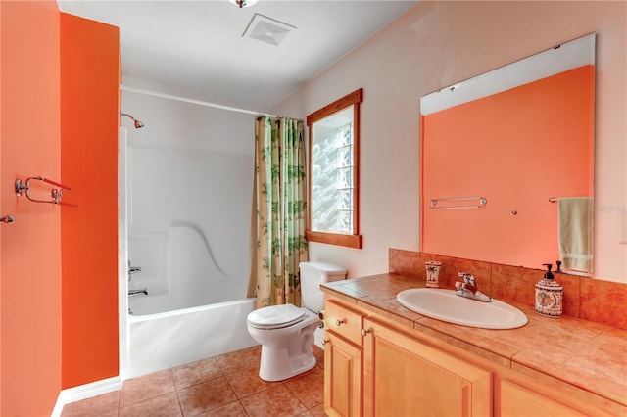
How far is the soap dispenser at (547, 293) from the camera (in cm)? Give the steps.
Opposite edges: (548, 263), (548, 317)
True size ≈ 20.2 cm
Apparent size = 317 - 263 = 54 px
Focal length ≈ 280 px
Depth = focal length · true size / apparent size = 280 · 20.2 / 54 = 104.7 cm
